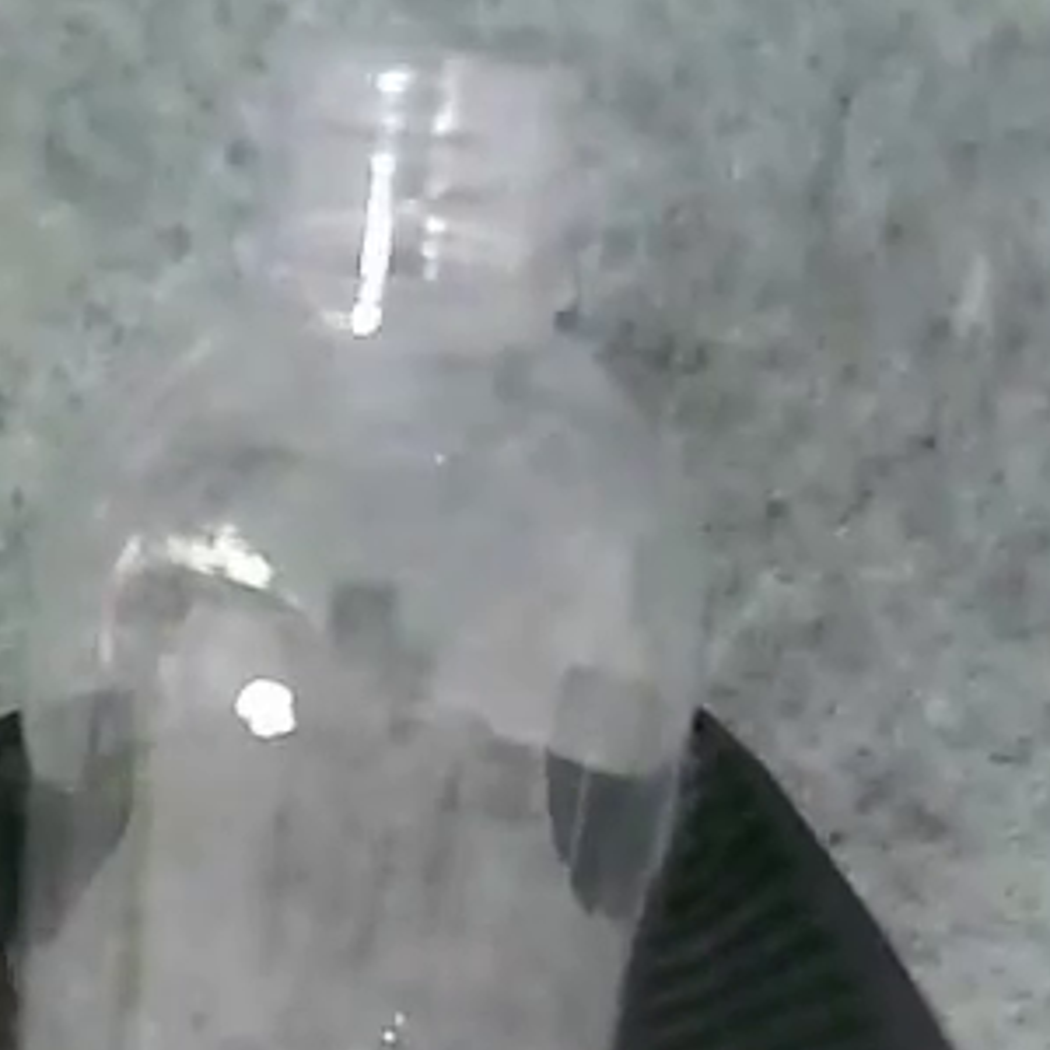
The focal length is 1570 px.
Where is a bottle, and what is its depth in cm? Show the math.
Position in the image: (369, 558)
Edge pixels: (33, 676), (695, 695)
Size in the image = sqrt((695 - 33)**2 + (695 - 676)**2) = 662 px
Physical size ~ 5.4 cm
Distance = focal length * physical size / size in the image = 1570 * 5.4 / 662 = 12.8 cm
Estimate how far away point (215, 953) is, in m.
0.129
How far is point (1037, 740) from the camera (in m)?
0.147
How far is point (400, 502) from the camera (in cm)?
12.3
